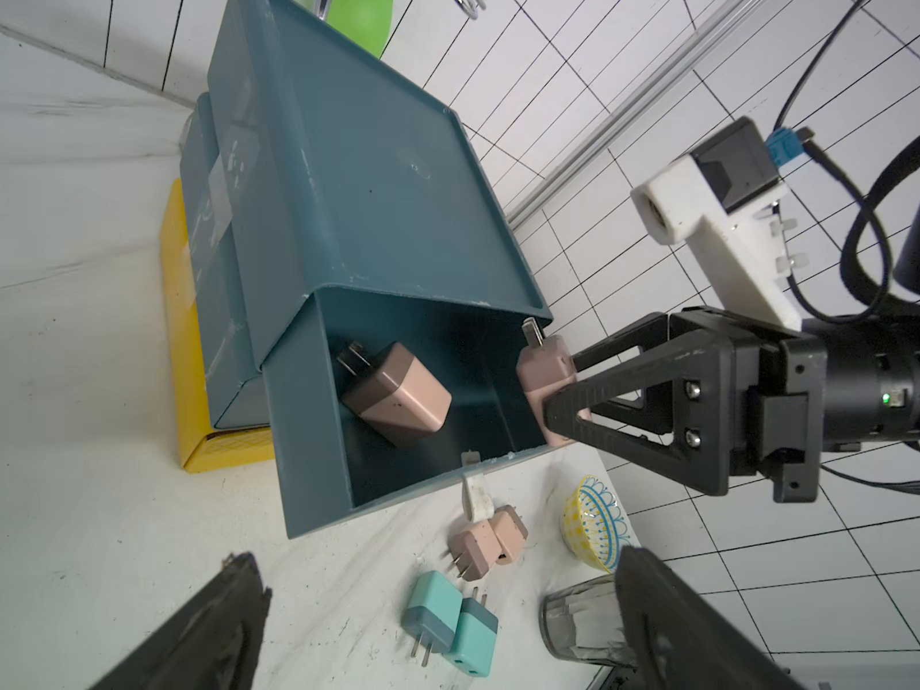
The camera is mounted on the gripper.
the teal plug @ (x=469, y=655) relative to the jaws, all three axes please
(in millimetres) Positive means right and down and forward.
32, 287, 123
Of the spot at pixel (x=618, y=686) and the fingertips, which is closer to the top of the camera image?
the fingertips
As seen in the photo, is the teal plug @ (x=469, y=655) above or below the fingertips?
below
